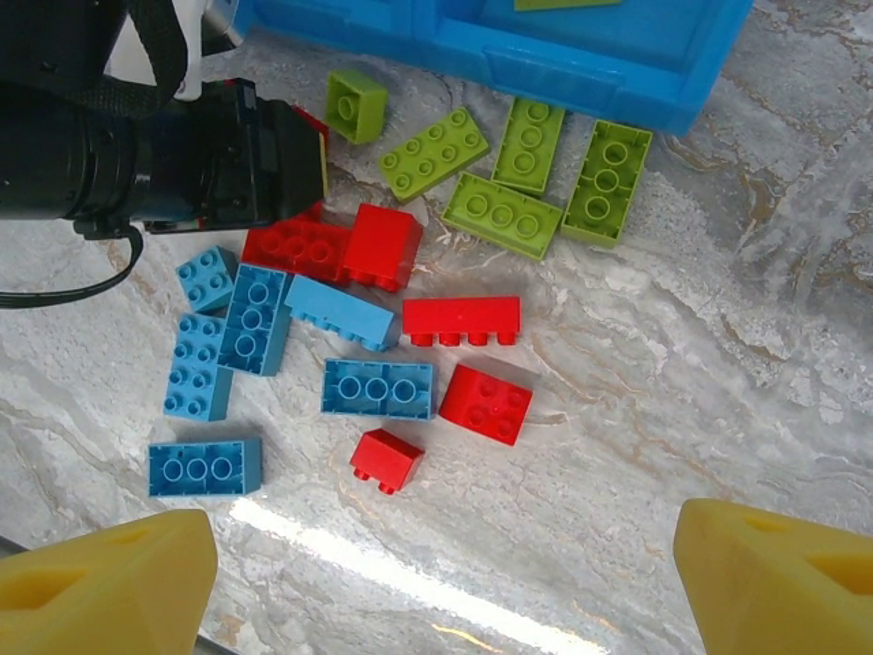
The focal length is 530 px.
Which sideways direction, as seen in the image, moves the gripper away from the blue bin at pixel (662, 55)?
Left
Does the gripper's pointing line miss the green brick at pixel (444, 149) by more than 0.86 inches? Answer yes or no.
Yes
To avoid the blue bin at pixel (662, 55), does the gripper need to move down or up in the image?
Down
